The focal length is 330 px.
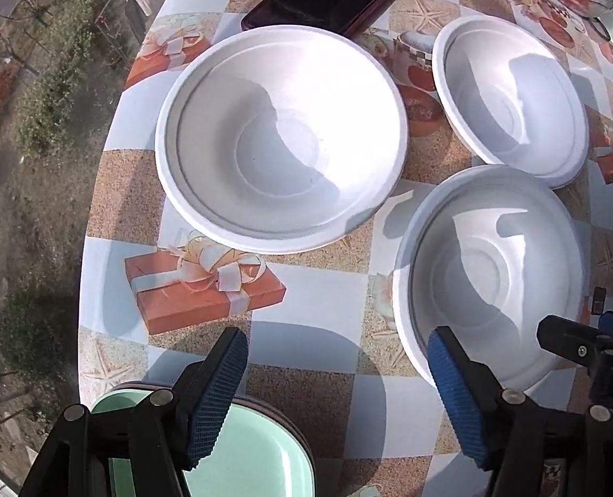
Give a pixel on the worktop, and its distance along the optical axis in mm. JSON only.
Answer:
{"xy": [323, 417], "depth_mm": 180}

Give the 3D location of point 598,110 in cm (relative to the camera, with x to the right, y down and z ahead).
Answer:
(28.5, -14.0, 20.2)

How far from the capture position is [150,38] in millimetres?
196

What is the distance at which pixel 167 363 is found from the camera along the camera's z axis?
0.586 feet

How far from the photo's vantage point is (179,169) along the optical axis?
5.92 inches

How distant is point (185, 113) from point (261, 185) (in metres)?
0.062

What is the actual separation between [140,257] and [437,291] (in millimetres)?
183

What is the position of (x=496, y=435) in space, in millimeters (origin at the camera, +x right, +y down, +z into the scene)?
(44, 45, 58)

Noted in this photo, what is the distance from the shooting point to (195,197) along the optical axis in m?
0.152

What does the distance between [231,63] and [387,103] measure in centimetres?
9.0

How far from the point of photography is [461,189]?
0.150 metres

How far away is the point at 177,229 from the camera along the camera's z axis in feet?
0.608

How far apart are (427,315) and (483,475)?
0.487 feet

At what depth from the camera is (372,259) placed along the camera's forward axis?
18.8 centimetres

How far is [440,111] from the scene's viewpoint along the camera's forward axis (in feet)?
0.644
